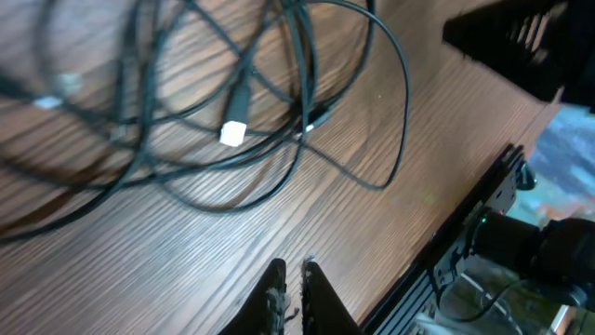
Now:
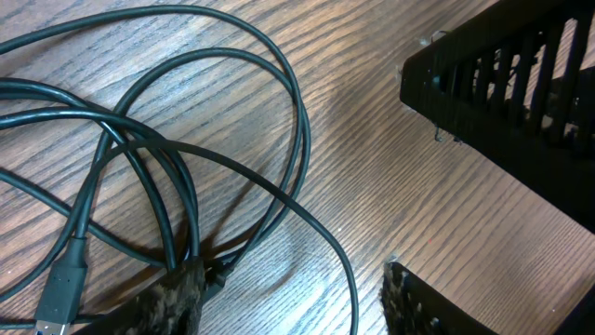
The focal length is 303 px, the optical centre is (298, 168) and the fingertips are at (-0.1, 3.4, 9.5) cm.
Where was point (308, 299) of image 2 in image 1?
[357, 143]
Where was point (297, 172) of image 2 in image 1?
[364, 51]
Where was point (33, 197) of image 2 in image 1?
[217, 37]
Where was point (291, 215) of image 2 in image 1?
[356, 82]
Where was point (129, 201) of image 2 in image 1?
[272, 51]
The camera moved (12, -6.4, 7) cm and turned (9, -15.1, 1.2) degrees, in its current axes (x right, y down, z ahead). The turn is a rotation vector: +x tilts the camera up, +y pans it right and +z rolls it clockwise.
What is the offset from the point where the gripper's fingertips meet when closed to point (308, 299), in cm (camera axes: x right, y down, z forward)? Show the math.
In image 1: (357, 143)
Lens distortion: small
With the camera's turn undone = (357, 143) rotated by (-9, 15.1, -1.2) degrees = (447, 189)
Disparity in x = 447 - 308 = 139 px
Pixels from centre = 447 - 298 = 149 px
Depth = (focal length * move right - pixels from centre * move ahead) / disparity = (303 * 12 - 149 * 7) / 139 = (3636 - 1043) / 139 = 2593 / 139 = 18.7 cm
Right of the camera = (x - centre x) * depth / focal length = (308 - 298) * 18.7 / 303 = 0.6 cm
Down from the camera = (y - centre y) * depth / focal length = (299 - 168) * 18.7 / 303 = 8.1 cm
From the fingertips = (right, down, depth) - fingertips = (0.6, 8.1, 18.7) - (-0.1, 3.4, 9.5) = (0.7, 4.7, 9.2) cm
Between the fingers? no
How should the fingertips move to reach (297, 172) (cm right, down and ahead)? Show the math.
In image 1: (364, 51)
Lens distortion: small
With the camera's turn undone = (364, 51) rotated by (-9, 15.1, -1.2) degrees = (447, 93)
Disparity in x = 447 - 297 = 150 px
Pixels from centre = 447 - 298 = 149 px
Depth = (focal length * move right - pixels from centre * move ahead) / disparity = (303 * 12 - 149 * 7) / 150 = (3636 - 1043) / 150 = 2593 / 150 = 17.3 cm
Right of the camera = (x - centre x) * depth / focal length = (297 - 298) * 17.3 / 303 = -0.1 cm
Down from the camera = (y - centre y) * depth / focal length = (172 - 168) * 17.3 / 303 = 0.2 cm
From the fingertips = (right, down, depth) - fingertips = (-0.1, 0.2, 17.3) - (-0.1, 3.4, 9.5) = (0.0, -3.2, 7.8) cm
Between the fingers? no
